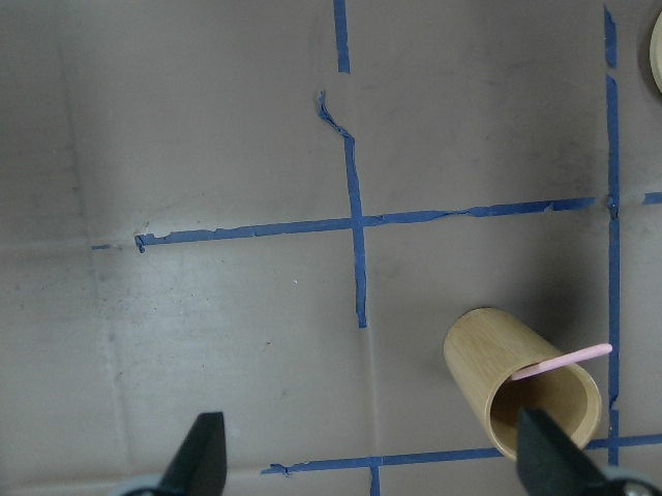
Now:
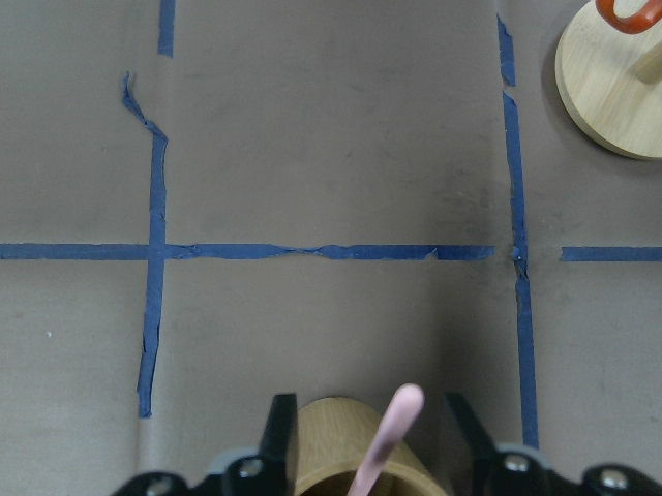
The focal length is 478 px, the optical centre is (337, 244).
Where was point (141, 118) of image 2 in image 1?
[334, 126]
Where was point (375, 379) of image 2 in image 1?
[510, 294]
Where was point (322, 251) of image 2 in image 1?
[470, 212]
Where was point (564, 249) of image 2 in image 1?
[646, 195]
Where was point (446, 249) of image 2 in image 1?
[559, 203]
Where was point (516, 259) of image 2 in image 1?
[611, 206]
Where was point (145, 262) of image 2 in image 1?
[350, 230]
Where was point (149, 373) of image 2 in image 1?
[362, 301]
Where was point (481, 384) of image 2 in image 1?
[582, 293]
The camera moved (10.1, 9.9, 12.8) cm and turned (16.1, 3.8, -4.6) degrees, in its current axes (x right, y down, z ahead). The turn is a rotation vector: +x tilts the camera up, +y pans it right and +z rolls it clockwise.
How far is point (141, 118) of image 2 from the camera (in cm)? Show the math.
Match in image 1: (334, 126)
Lens distortion: small
Without the rotation = (334, 126) rotated by (-16.1, -3.8, 4.6) degrees = (307, 261)
Shift in x = 307 − 141 = 166 px
Pixels from centre = 307 − 337 = -30 px
Depth = (focal length × move right − pixels from centre × move ahead) / shift = (478 × 10.1 − (-30) × 12.8) / 166 = (4827.8 − (-384)) / 166 = 5211.8 / 166 = 31.4 cm
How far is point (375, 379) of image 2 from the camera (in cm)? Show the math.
Match in image 1: (510, 294)
Lens distortion: small
Without the rotation = (510, 294) rotated by (-16.1, -3.8, 4.6) degrees = (476, 449)
Shift in x = 476 − 375 = 101 px
Pixels from centre = 476 − 337 = 139 px
Depth = (focal length × move right − pixels from centre × move ahead) / shift = (478 × 10.1 − 139 × 12.8) / 101 = (4827.8 − 1779.2) / 101 = 3048.6 / 101 = 30.2 cm
